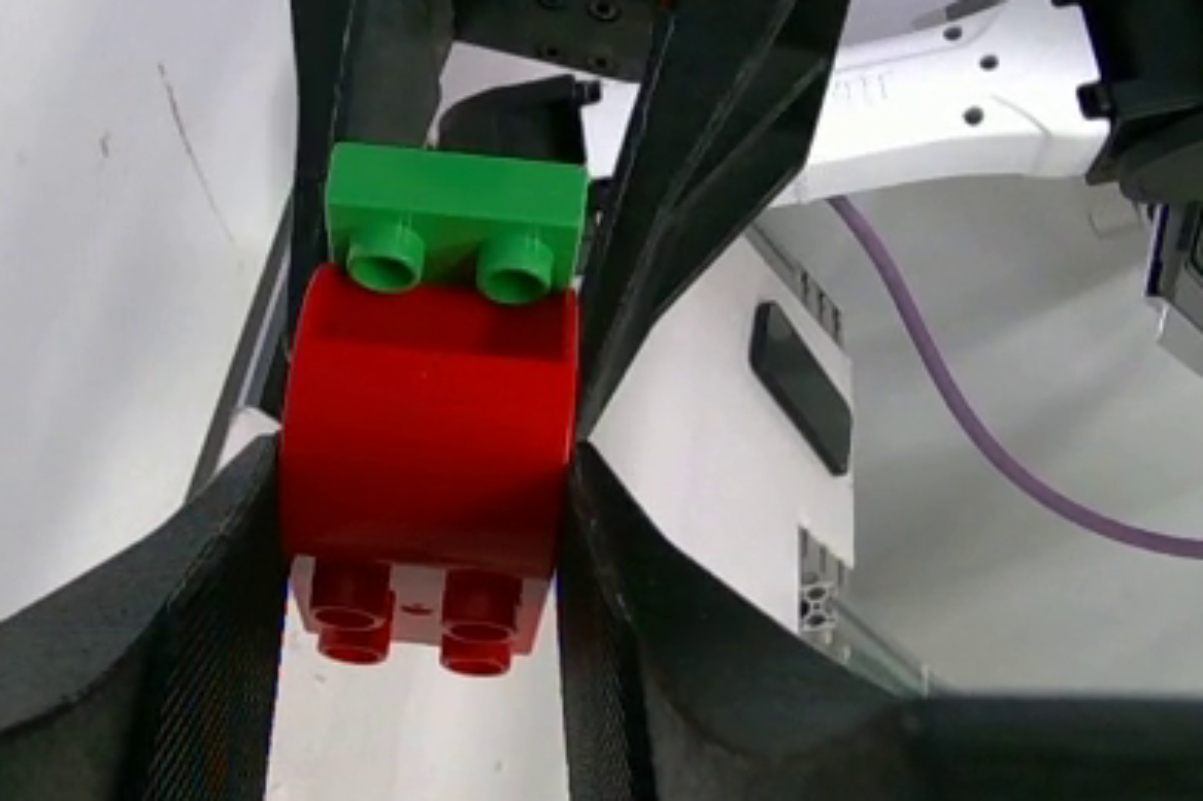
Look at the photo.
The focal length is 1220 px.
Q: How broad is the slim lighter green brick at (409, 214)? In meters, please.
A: 0.016 m
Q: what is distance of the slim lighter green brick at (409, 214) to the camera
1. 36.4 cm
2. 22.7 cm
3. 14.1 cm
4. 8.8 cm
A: 3. 14.1 cm
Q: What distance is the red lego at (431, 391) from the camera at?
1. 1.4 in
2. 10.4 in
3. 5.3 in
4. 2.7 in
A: 3. 5.3 in
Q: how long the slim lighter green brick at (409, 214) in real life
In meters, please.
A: 0.030 m
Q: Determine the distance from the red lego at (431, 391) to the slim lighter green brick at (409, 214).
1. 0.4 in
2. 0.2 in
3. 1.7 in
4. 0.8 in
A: 4. 0.8 in
